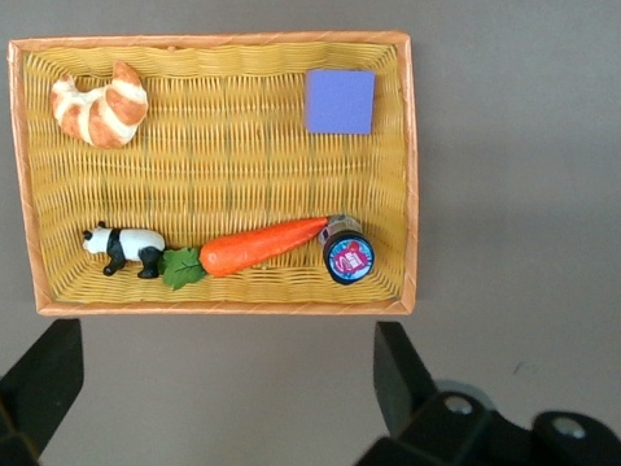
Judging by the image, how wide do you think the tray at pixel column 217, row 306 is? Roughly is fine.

28 cm.

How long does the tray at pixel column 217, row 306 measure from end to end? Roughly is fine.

40 cm.

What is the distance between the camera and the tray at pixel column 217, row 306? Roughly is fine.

52 cm.

